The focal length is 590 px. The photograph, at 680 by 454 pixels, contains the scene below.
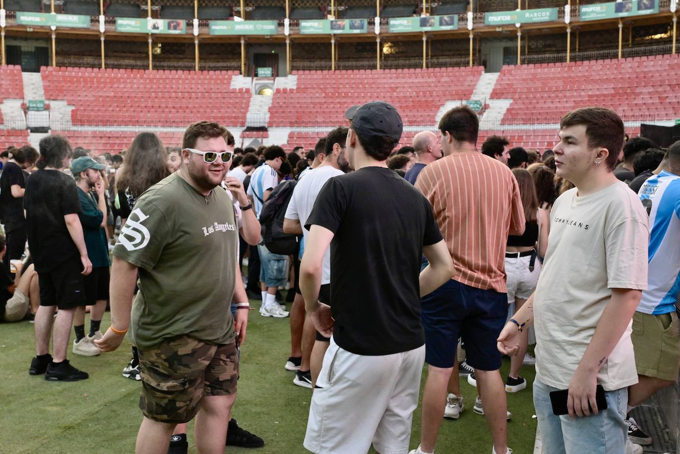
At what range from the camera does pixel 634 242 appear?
1940 millimetres

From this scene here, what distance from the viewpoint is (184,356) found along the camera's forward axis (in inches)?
99.4

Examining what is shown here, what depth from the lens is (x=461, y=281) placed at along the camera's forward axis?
3.06 metres

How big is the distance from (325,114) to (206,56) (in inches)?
418

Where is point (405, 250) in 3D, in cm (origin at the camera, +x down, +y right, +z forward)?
(9, 25, 226)

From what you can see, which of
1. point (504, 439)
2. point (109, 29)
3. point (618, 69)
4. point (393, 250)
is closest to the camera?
point (393, 250)

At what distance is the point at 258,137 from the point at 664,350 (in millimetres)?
22288

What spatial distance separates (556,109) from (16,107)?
74.0 feet

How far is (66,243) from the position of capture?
465cm

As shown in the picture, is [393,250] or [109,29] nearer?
[393,250]

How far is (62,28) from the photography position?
94.1 ft

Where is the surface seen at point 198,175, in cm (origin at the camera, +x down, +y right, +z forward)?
(-23, -62, 260)

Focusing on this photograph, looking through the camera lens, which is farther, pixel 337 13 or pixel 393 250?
pixel 337 13

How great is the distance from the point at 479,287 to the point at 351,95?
24.3 meters

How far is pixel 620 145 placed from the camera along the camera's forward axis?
212 cm

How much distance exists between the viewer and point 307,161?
754cm

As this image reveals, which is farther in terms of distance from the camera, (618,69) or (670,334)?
(618,69)

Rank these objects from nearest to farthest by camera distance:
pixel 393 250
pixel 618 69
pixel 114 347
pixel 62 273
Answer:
pixel 393 250
pixel 114 347
pixel 62 273
pixel 618 69

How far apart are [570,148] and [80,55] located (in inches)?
1334

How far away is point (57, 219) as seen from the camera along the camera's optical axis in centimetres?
460

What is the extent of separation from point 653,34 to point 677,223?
2940 centimetres

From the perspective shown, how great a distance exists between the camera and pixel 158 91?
2716cm

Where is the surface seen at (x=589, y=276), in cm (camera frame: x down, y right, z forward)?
(17, 86, 203)
